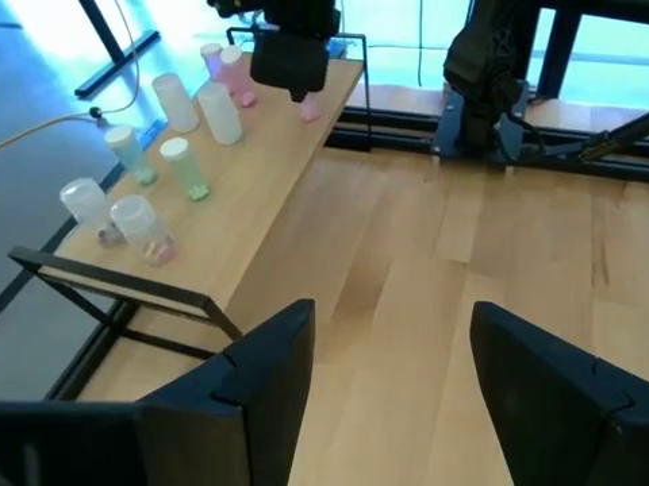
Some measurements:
Calculate the distance from the spot at <22, 115> to the spot at <137, 46>.
Options: 32.7 inches | 22.5 inches
32.7 inches
depth check: the spot at <453, 231> vs the spot at <171, 20>, which is farther
Options: the spot at <453, 231> | the spot at <171, 20>
the spot at <171, 20>
Estimate the distance that separates the spot at <514, 189> and the spot at <391, 365>.
Options: 19.8 inches | 12.2 inches
12.2 inches
Which is nearer in depth, the spot at <514, 189> or the spot at <391, 365>?
Options: the spot at <391, 365> | the spot at <514, 189>
the spot at <391, 365>
Please tell me the depth of the spot at <137, 46> as seen from the camera.
Options: 117.9 inches | 230.2 inches
117.9 inches
So how far away from us is the spot at <22, 115> in this picture?
Options: 31.5 inches | 105.5 inches | 57.6 inches
105.5 inches
please estimate depth for the spot at <276, 92>
Options: 22.2 inches | 39.4 inches
22.2 inches
